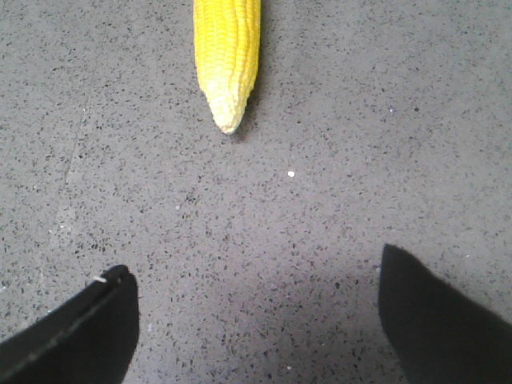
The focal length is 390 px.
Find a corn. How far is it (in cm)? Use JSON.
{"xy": [226, 24], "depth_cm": 26.3}
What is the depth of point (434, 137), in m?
0.271
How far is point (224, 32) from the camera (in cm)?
26.1
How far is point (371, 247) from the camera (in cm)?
23.9
